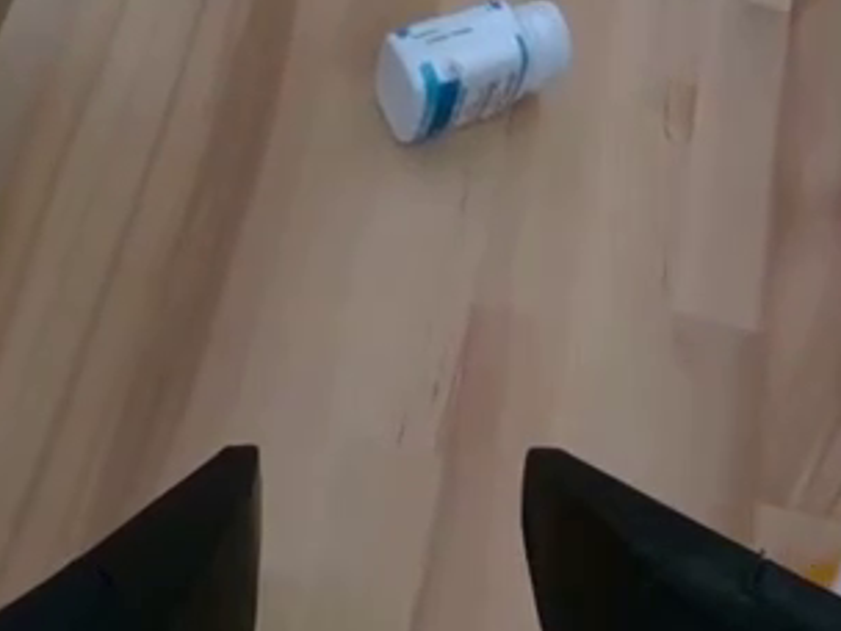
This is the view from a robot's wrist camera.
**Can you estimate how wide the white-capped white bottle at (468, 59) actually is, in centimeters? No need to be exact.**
5 cm.

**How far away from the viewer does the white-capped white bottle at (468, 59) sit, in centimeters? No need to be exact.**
39 cm.

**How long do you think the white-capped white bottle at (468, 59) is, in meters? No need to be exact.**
0.09 m.

